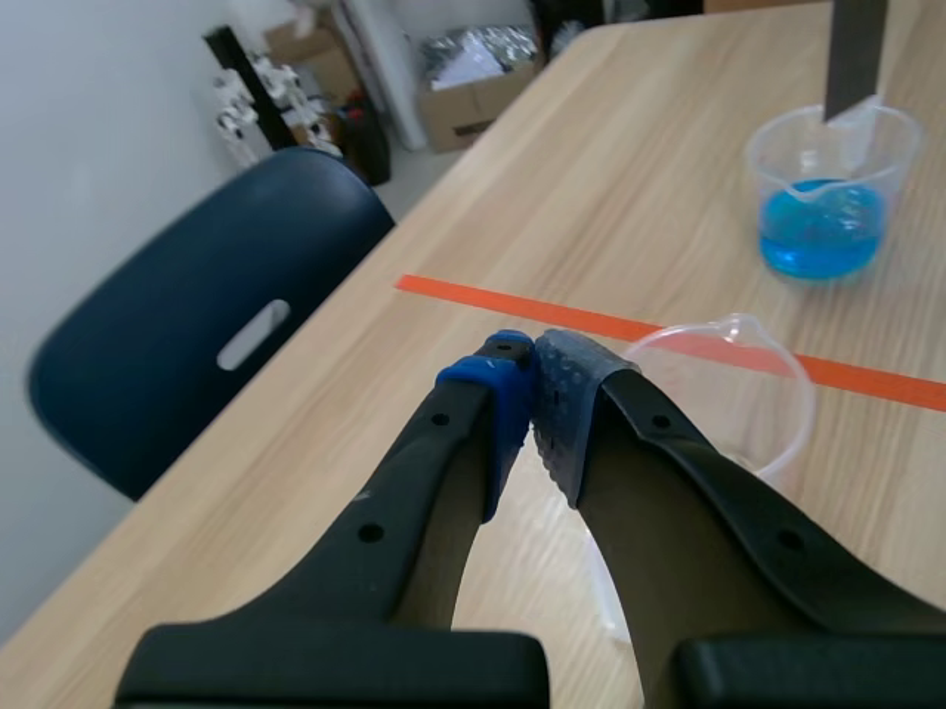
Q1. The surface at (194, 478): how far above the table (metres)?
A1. 0.000

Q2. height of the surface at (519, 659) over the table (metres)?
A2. 0.265

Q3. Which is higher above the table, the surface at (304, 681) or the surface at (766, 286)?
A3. surface at (304, 681)

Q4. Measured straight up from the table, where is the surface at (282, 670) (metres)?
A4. 0.271

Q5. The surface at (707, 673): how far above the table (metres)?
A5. 0.261

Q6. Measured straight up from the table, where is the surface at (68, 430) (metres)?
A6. 0.020

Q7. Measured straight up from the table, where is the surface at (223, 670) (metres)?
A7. 0.272

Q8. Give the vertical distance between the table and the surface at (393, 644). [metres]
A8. 0.268

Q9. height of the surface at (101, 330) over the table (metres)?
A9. 0.051

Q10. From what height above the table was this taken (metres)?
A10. 0.311

